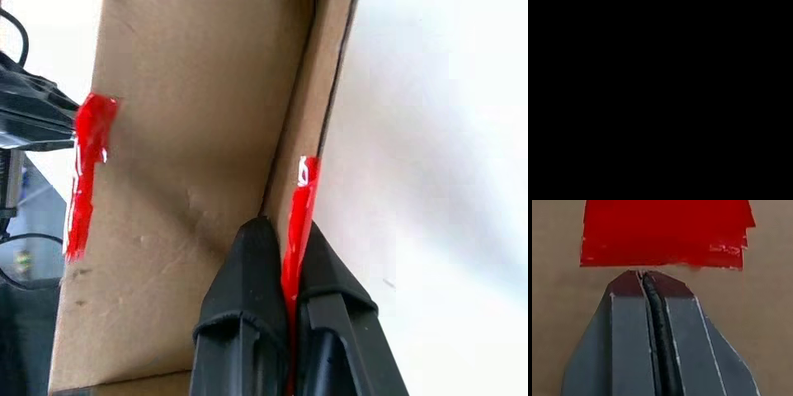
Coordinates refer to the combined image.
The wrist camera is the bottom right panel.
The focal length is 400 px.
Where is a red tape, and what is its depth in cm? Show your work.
Position in the image: (666, 205)
Endpoints: (586, 200), (749, 202)
Size in pixels = √((749 - 586)² + (202 - 200)²) = 163 px
Actual size ≈ 5.2 cm
Distance from the camera = focal length · actual size / size in pixels = 400 · 5.2 / 163 = 12.8 cm
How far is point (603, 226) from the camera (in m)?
0.12
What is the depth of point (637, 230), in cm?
11.8
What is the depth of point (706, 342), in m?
0.07
